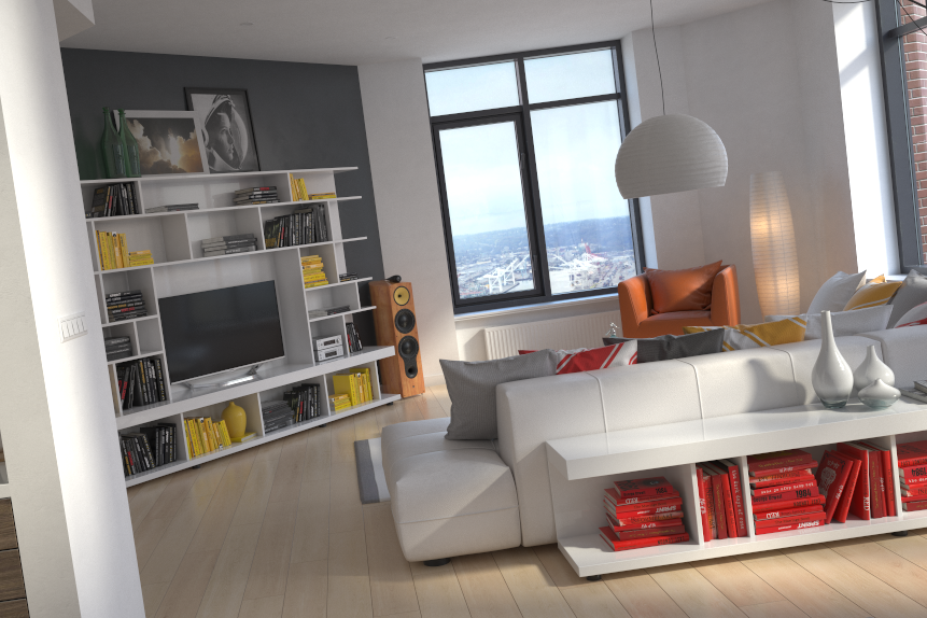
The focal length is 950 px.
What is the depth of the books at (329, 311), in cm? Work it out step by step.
Edges: (308, 315), (350, 307)
Real size ≈ 36.0 cm
Apparent size = √((350 - 308)² + (315 - 307)²) = 43 px
Distance = focal length × real size / apparent size = 950 × 36.0 / 43 = 795.3 cm
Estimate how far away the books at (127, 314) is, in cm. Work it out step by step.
Edges: (108, 316), (147, 314)
Real size ≈ 26.7 cm
Apparent size = √((147 - 108)² + (316 - 314)²) = 39 px
Distance = focal length × real size / apparent size = 950 × 26.7 / 39 = 650.4 cm
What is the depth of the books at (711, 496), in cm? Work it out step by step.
Edges: (708, 465), (724, 538)
Real size ≈ 30.4 cm
Apparent size = √((724 - 708)² + (538 - 465)²) = 75 px
Distance = focal length × real size / apparent size = 950 × 30.4 / 75 = 385.1 cm
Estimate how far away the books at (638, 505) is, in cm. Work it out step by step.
Edges: (605, 502), (682, 502)
Real size ≈ 31.2 cm
Apparent size = 682 - 605 = 77 px
Distance = focal length × real size / apparent size = 950 × 31.2 / 77 = 384.9 cm
